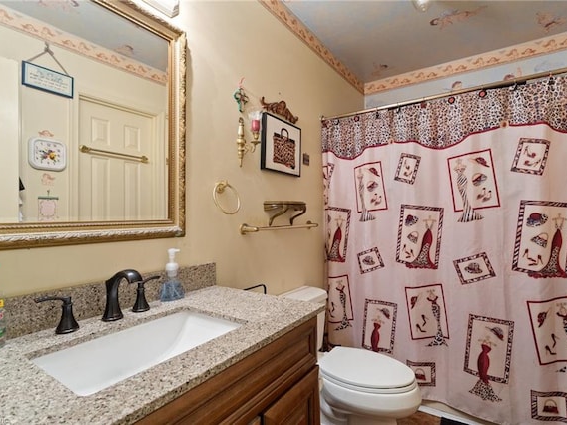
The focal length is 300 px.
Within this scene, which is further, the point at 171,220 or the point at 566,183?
the point at 566,183

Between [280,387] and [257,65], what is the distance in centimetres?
147

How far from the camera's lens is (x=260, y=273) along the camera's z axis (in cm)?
156

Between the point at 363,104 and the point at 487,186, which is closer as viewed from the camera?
the point at 487,186

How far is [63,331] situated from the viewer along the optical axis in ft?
2.58

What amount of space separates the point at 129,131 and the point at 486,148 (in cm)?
173

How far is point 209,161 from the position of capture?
1294 millimetres

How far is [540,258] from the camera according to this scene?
1441 mm

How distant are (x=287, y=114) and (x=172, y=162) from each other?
86 cm

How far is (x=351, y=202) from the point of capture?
6.62 ft

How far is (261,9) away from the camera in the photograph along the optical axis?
63.2 inches

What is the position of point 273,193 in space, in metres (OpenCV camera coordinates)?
(-0.06, -0.11, 1.66)

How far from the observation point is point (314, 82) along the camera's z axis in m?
2.04

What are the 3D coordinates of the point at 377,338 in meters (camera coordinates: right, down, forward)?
(0.62, 0.82, 1.90)

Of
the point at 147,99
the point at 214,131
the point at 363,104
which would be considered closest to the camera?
the point at 147,99

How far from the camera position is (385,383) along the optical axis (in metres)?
1.28

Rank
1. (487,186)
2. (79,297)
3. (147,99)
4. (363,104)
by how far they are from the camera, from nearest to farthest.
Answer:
1. (79,297)
2. (147,99)
3. (487,186)
4. (363,104)

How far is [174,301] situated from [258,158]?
2.69 feet

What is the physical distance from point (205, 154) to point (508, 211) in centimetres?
156

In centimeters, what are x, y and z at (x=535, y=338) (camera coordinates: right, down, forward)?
(128, 64, 146)

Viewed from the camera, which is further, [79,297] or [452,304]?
[452,304]

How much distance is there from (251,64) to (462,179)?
4.33 feet

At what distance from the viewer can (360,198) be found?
1.98 meters
